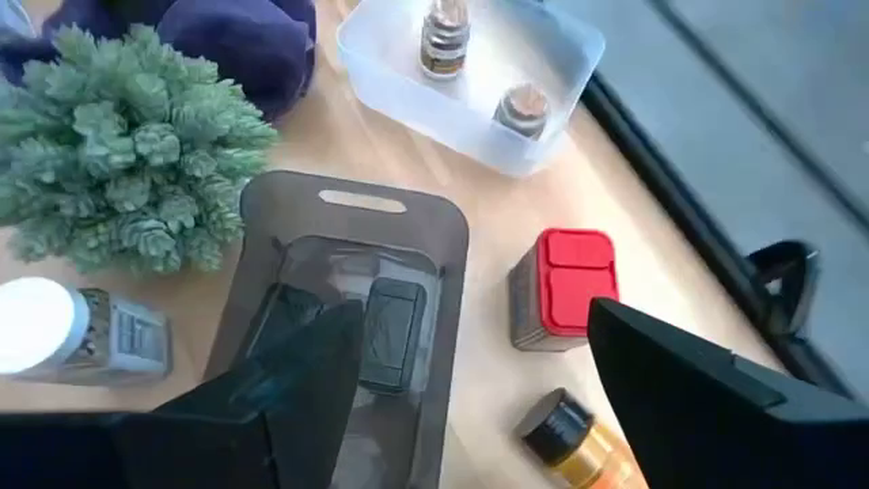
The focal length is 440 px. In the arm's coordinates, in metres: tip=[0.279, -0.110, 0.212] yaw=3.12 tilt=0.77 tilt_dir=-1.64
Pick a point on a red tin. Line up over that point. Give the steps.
Red tin: pixel (564, 288)
Going straight down, the gripper lands at: (441, 381)
Offset right in the picture ≈ 0.073 m
Offset up in the picture ≈ 0.054 m
Picture right, in the arm's axes = (cos(yaw), sin(yaw)) = (cos(3.12), sin(3.12)) = (-1.000, 0.022)
Picture up, in the arm's axes = (-sin(yaw), cos(yaw)) = (-0.022, -1.000)
Move = offset right × picture right + offset up × picture up = 0.073 × (-1.000, 0.022) + 0.054 × (-0.022, -1.000) = (-0.074, -0.052) m
Goal = tip + move = (0.279, -0.110) + (-0.074, -0.052) = (0.205, -0.162) m
Distance to move = √((-0.074)² + (-0.052)²) = 0.090 m
Lined up before the move (within 0.02 m)? 0.090 ≥ 0.02, so no
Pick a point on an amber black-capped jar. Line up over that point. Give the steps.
Amber black-capped jar: pixel (568, 438)
Going straight down, the gripper lands at: (441, 381)
Offset right in the picture ≈ 0.080 m
Offset up in the picture ≈ -0.027 m
Picture right, in the arm's axes = (cos(yaw), sin(yaw)) = (cos(3.12), sin(3.12)) = (-1.000, 0.022)
Picture up, in the arm's axes = (-sin(yaw), cos(yaw)) = (-0.022, -1.000)
Move = offset right × picture right + offset up × picture up = 0.080 × (-1.000, 0.022) + (-0.027) × (-0.022, -1.000) = (-0.079, 0.029) m
Goal = tip + move = (0.279, -0.110) + (-0.079, 0.029) = (0.200, -0.081) m
Distance to move = √((-0.079)² + 0.029²) = 0.084 m
Lined up before the move (within 0.02 m)? 0.084 ≥ 0.02, so no
